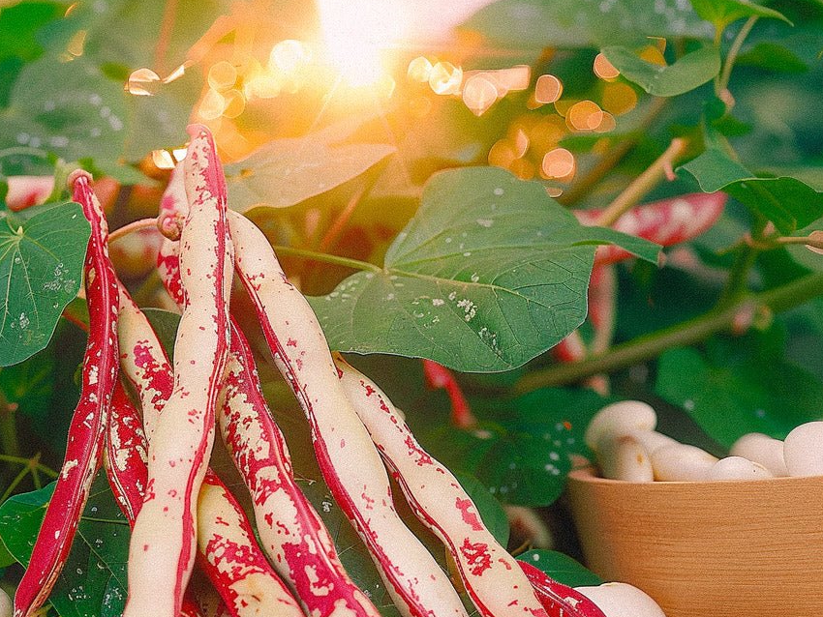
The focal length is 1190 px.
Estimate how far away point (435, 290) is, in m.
0.306
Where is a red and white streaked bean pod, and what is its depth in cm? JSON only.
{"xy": [174, 460], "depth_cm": 25.1}
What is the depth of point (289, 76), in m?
0.428
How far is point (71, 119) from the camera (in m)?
0.408
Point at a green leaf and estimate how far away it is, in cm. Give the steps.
Location: (472, 278)
Edges: (324, 327), (650, 243)
Span in pixels = √((650 - 324)² + (327 - 243)²) = 337 px
True span ≈ 8.6 cm
Depth = focal length × true span / span in pixels = 1190 × 8.6 / 337 = 30.4 cm
